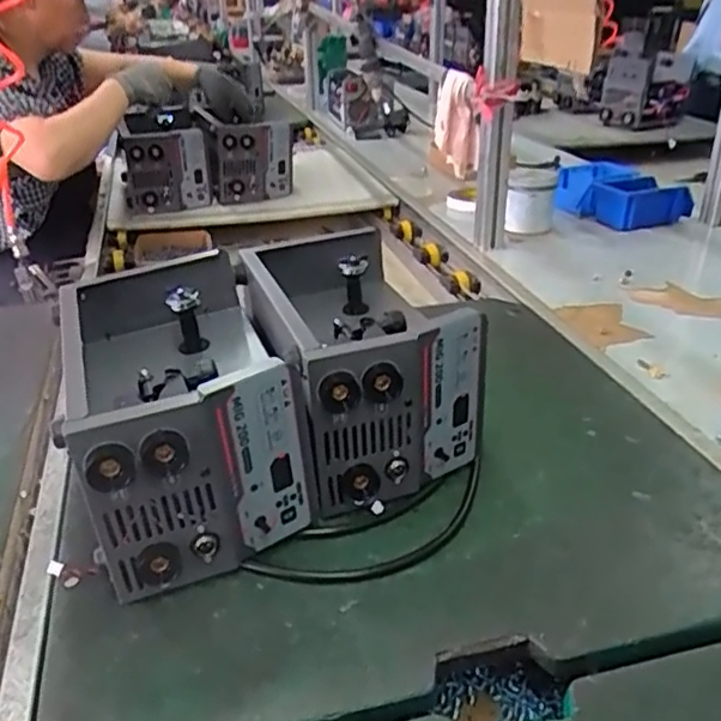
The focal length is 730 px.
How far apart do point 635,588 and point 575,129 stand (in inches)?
78.79

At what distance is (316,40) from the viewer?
224.7cm

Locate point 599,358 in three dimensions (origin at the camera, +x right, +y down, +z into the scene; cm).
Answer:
(30.3, -0.2, 92.5)

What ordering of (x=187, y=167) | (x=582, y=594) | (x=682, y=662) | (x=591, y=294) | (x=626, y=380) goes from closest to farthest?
(x=682, y=662) < (x=582, y=594) < (x=626, y=380) < (x=591, y=294) < (x=187, y=167)

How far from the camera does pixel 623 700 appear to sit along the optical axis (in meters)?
0.502

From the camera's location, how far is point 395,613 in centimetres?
55.4

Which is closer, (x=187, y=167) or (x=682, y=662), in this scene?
(x=682, y=662)

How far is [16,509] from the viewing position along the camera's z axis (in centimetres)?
66.7

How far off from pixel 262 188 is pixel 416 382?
1.055m

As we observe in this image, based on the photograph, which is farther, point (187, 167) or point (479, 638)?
point (187, 167)

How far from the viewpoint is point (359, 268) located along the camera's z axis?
0.781 metres

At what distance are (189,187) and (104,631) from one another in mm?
1107

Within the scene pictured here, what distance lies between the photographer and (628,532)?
617 mm

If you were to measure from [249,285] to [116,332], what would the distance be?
145mm

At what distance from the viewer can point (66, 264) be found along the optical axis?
4.095 feet

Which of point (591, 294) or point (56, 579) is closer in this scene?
point (56, 579)

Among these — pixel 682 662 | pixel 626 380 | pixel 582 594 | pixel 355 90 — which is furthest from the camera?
pixel 355 90

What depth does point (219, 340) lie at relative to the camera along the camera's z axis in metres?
0.729

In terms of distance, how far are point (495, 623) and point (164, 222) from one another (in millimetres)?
1159

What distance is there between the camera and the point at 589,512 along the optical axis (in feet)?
2.112

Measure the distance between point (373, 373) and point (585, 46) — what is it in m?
0.573

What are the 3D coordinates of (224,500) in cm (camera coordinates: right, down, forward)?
(-10.3, 10.5, 55.0)

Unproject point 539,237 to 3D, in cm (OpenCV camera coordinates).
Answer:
(31.7, -21.7, 129.2)
